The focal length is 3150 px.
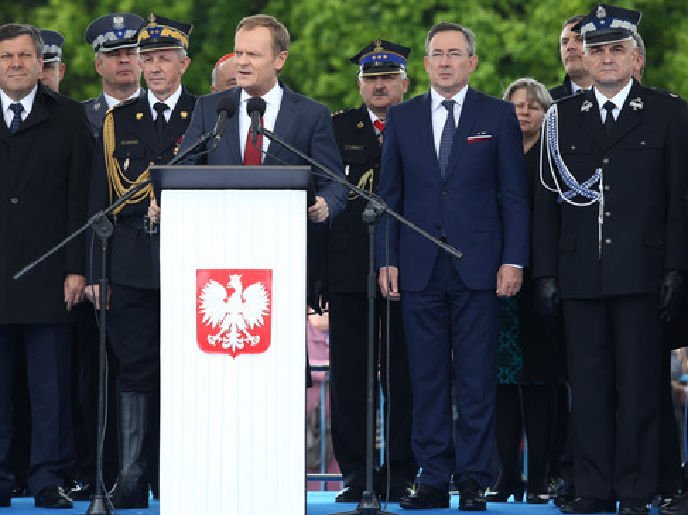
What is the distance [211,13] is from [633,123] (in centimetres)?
3049

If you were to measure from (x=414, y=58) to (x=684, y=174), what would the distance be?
1009 inches

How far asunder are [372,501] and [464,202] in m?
2.83

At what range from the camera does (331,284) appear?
17.5 m

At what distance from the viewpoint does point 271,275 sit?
1319 centimetres

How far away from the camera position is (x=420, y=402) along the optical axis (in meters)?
16.0

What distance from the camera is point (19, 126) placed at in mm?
16564

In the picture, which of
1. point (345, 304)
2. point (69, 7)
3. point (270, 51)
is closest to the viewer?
point (270, 51)

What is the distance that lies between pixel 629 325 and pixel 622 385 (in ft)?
0.98

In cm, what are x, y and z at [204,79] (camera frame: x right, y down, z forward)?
(-203, -258, 4564)

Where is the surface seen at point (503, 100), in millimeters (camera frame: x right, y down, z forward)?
(834, -819, 16463)

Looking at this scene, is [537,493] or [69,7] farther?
[69,7]

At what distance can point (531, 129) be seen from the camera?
1853cm

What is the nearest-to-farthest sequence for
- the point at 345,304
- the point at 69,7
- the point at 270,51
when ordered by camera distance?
the point at 270,51, the point at 345,304, the point at 69,7

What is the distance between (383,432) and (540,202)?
4819 millimetres

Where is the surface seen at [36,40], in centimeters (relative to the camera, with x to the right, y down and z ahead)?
(-163, -115, 1664)

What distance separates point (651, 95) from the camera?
15.8 metres

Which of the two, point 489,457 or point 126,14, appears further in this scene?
point 126,14

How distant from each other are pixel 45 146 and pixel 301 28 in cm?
2739

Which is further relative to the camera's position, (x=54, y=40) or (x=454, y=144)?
(x=54, y=40)

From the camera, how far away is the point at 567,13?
130ft

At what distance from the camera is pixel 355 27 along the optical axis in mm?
41975

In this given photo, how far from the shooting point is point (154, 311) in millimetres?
16132
